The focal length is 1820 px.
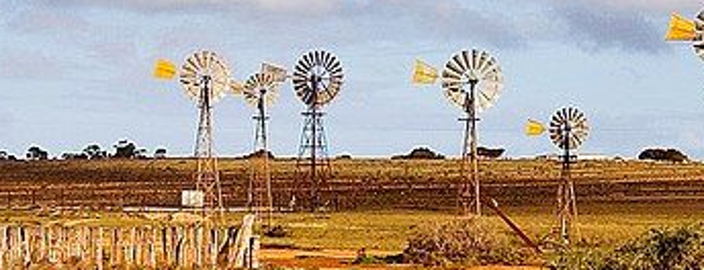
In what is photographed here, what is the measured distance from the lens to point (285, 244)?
6557 centimetres

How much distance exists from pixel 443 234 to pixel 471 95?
11958 millimetres

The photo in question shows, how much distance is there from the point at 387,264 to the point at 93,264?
12.4m

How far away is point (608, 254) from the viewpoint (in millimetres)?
27868

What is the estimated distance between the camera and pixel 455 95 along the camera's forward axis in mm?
63907

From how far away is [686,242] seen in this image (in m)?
27.3

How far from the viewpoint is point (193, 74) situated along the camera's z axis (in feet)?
239

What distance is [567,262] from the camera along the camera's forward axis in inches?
1094

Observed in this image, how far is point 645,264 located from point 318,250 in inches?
1373

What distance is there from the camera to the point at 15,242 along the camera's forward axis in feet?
131

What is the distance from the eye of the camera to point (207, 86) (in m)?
72.7

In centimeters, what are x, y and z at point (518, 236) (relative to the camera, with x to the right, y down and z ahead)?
(537, 326, 5846)

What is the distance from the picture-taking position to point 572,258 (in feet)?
91.5

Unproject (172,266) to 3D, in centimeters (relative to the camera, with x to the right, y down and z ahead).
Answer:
(-435, 320, 4441)

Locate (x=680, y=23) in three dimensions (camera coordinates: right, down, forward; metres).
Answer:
(10.05, -3.41, 55.33)
